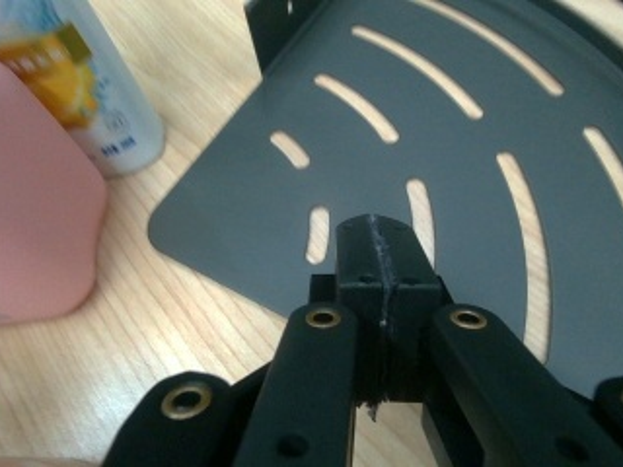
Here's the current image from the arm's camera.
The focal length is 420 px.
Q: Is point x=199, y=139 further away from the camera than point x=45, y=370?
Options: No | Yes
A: Yes
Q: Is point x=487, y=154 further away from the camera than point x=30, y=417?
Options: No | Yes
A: Yes
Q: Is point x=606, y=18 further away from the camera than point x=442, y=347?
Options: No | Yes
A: Yes
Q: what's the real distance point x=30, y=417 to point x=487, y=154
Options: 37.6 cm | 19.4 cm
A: 19.4 cm
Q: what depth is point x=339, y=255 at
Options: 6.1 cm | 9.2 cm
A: 9.2 cm
